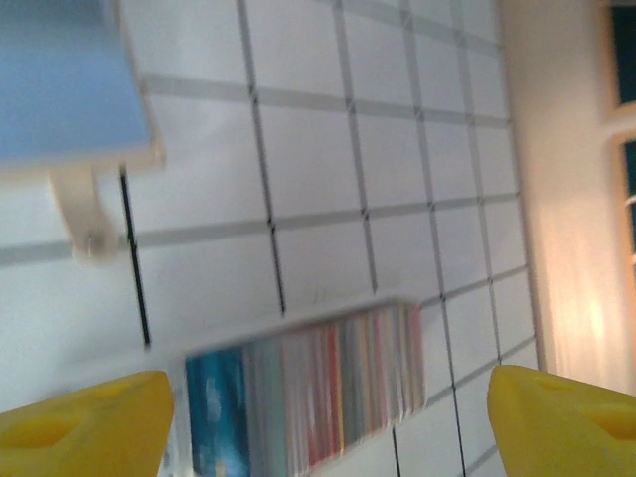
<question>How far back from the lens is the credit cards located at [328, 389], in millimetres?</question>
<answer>253</answer>
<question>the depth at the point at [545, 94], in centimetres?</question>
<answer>53.2</answer>
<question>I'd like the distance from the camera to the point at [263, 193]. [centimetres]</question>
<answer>29.7</answer>
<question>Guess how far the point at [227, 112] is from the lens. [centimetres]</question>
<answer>28.2</answer>
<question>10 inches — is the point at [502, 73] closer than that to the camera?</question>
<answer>No</answer>
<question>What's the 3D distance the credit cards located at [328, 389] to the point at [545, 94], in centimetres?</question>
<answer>50.8</answer>
